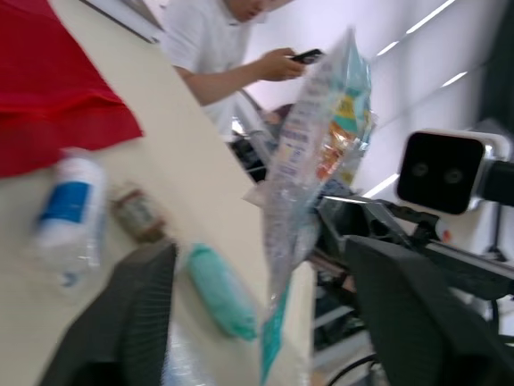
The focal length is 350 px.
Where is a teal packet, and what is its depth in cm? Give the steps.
Position in the image: (221, 289)
Endpoints: (197, 243), (248, 340)
Span in pixels = sqrt((248 - 197)^2 + (340 - 243)^2) = 110 px
Physical span: about 10.1 cm
Depth = focal length * physical span / span in pixels = 350 * 10.1 / 110 = 32.1 cm
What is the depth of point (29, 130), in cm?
23.6
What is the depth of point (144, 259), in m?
0.083
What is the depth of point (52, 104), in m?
0.269
